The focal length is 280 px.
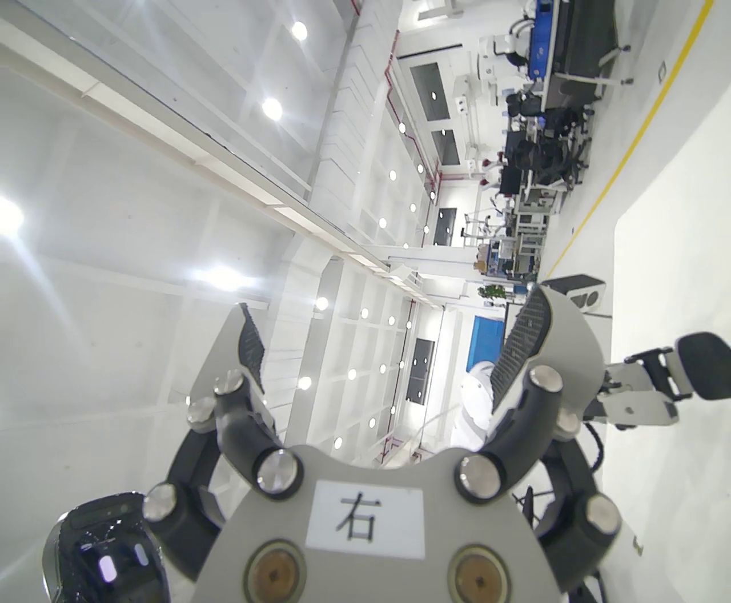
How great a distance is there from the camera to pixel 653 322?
428 millimetres

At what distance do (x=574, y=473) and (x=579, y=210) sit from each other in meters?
4.60

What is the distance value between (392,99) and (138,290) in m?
5.27

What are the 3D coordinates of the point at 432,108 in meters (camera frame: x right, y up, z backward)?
(1.350, 3.815, -5.728)

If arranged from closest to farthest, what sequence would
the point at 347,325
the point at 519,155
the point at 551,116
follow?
the point at 551,116 < the point at 519,155 < the point at 347,325

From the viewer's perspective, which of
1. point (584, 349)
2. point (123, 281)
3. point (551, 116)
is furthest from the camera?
point (551, 116)

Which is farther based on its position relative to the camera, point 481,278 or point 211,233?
point 481,278

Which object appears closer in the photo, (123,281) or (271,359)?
(123,281)

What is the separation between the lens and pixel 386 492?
55mm

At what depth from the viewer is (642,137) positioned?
6.474 ft

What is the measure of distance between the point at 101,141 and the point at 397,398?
646.3cm

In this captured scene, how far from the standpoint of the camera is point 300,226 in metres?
3.68

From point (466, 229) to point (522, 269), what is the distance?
1.44m

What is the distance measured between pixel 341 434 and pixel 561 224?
5.37 m

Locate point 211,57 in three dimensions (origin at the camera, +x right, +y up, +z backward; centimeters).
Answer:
(-168.4, 244.7, -271.0)

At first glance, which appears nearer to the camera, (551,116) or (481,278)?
(551,116)

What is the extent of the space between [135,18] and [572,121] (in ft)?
16.88

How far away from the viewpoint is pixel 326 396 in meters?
4.70

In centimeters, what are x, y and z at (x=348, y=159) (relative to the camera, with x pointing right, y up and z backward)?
(-31.8, 201.5, -424.7)

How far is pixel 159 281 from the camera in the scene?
2751mm

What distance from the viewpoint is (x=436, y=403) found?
238.83 inches

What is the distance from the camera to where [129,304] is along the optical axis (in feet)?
8.49

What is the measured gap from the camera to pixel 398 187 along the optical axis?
6.05m
